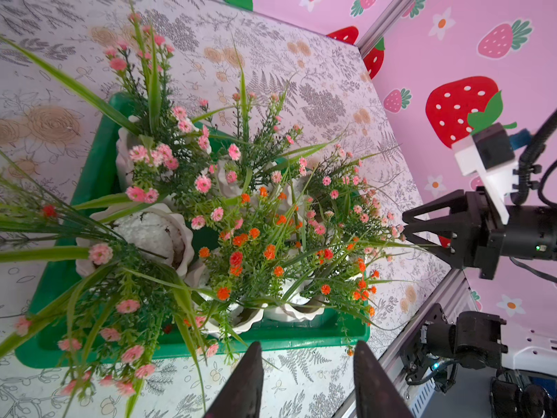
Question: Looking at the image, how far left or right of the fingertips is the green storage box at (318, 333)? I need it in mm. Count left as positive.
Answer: -11

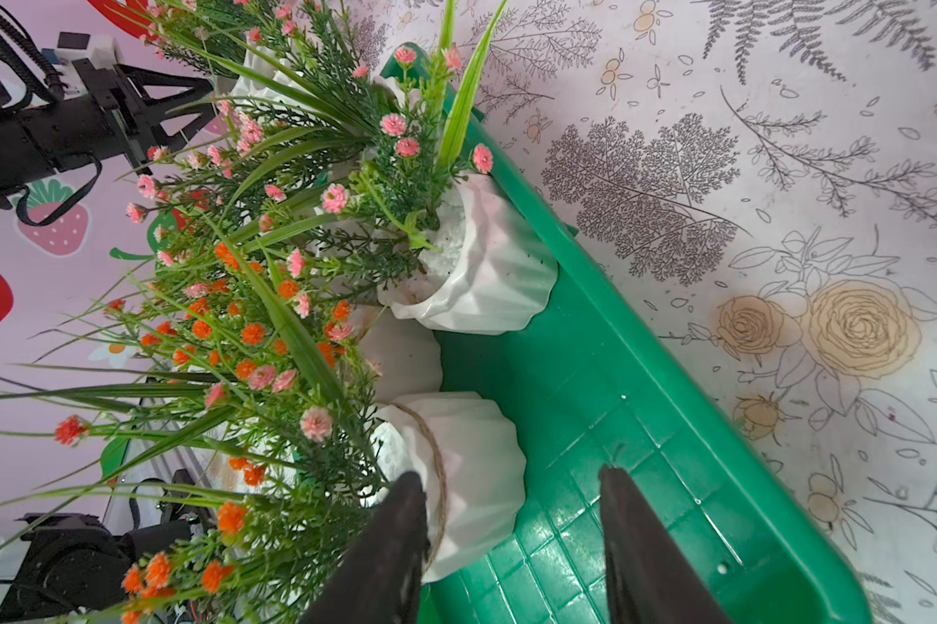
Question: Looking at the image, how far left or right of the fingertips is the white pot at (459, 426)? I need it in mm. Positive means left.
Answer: 29

